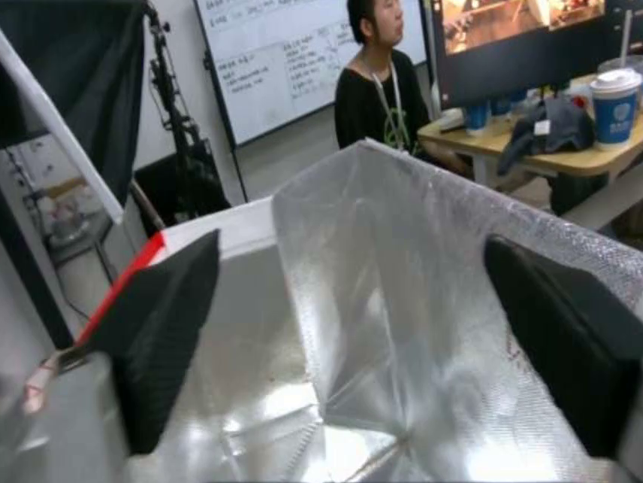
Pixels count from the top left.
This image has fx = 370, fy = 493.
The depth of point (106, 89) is 1.03 m.
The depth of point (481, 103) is 1.13 m.
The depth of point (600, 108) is 0.86 m.
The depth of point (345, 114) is 1.69 m.
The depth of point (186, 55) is 2.30 m.
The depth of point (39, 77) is 0.91 m.
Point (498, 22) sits 1.06 m from the camera.
